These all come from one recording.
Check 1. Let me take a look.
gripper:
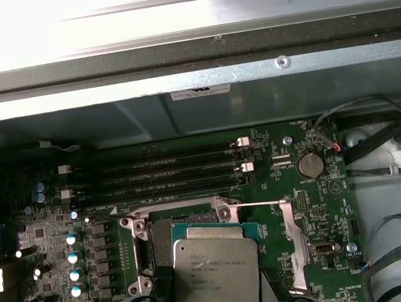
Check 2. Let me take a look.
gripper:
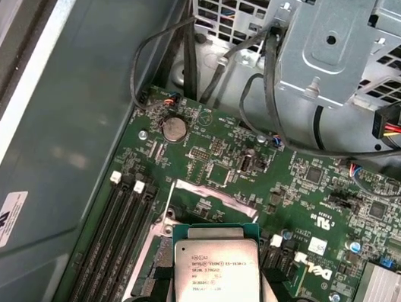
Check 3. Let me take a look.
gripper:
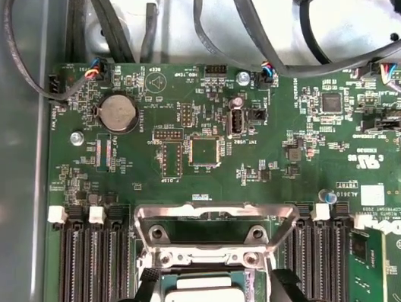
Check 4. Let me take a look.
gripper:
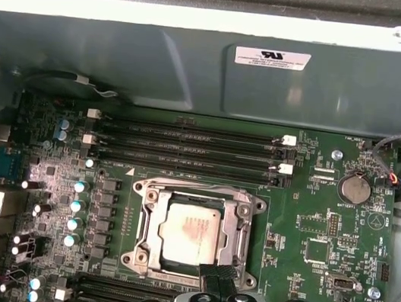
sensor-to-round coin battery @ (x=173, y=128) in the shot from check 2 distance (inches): 10.0
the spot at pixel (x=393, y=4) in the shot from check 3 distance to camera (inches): 6.0
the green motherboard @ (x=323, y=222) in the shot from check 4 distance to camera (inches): 8.8
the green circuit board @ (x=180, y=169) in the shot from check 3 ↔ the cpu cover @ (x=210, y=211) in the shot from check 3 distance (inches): 1.1
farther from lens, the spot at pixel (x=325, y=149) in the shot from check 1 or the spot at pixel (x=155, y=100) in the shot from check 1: spot at pixel (x=325, y=149) in the shot from check 1
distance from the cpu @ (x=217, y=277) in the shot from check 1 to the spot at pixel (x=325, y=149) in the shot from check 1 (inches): 6.4
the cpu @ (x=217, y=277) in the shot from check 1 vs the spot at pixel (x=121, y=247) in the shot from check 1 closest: cpu @ (x=217, y=277) in the shot from check 1
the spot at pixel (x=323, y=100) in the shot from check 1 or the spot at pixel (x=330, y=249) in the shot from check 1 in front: spot at pixel (x=323, y=100) in the shot from check 1
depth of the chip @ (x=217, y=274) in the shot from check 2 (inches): 5.7
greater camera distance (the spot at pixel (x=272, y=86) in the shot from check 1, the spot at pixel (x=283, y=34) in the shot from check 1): spot at pixel (x=272, y=86) in the shot from check 1
